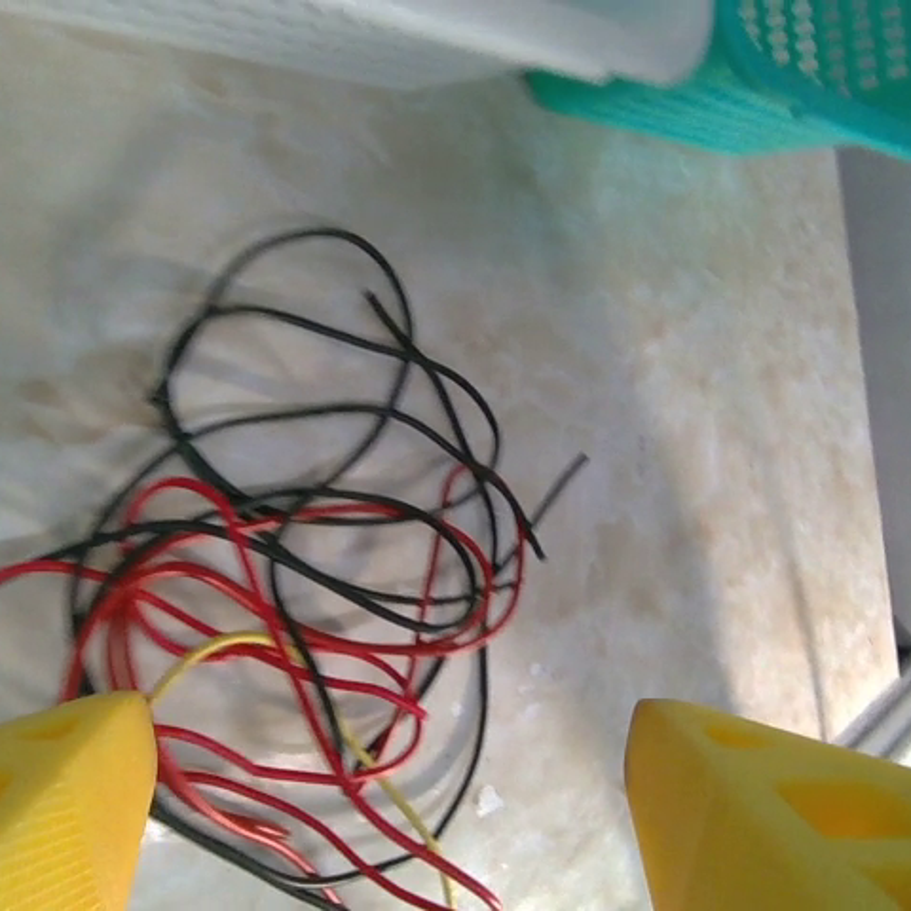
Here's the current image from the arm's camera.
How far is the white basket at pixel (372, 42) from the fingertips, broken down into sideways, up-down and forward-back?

Left 0.5cm, up 8.7cm, forward 18.3cm

